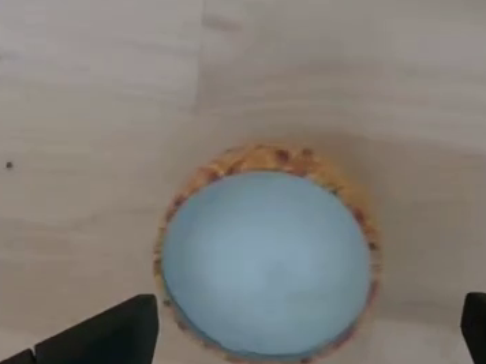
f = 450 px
[INFO] gripper tip distance to the small orange-rimmed candle at (268, 260): 17 mm
